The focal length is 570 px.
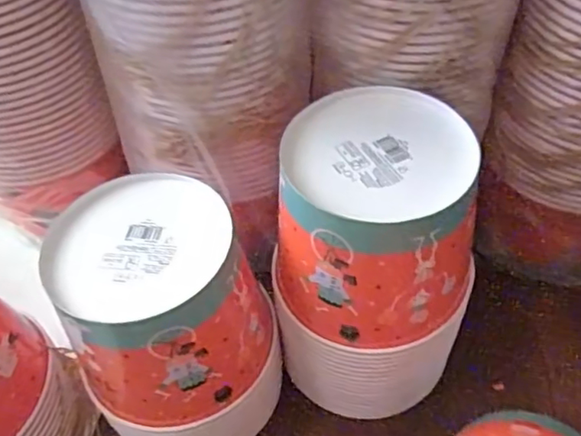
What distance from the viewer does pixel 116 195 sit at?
1.414ft

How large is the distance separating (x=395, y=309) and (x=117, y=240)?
7.92 inches

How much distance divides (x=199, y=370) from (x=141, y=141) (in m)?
0.193

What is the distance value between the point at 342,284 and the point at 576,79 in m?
0.224

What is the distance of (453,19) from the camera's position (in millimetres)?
377

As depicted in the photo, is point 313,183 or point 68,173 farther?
point 68,173

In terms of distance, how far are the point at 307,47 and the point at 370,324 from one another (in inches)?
8.34

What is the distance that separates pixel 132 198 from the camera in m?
0.429

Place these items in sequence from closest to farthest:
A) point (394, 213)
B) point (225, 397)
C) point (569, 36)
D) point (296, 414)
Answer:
point (394, 213)
point (569, 36)
point (225, 397)
point (296, 414)

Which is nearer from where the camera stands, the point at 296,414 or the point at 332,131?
the point at 332,131

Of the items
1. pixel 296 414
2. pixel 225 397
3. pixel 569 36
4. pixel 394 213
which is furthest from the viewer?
pixel 296 414

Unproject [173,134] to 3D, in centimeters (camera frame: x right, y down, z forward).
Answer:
(-9.3, -6.7, 45.9)

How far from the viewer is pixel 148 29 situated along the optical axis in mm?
375

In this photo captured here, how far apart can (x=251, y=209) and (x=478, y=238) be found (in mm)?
228

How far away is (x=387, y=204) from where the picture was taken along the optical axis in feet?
1.156

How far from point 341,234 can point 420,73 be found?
0.478ft

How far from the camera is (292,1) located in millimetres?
409

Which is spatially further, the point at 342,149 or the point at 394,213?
the point at 342,149

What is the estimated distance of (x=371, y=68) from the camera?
1.379 ft

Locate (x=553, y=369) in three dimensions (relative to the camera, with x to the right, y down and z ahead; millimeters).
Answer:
(249, 144, 536)

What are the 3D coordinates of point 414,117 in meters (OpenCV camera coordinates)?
(0.088, -0.071, 0.401)

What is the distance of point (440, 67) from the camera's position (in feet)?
1.339

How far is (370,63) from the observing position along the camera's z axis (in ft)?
1.372
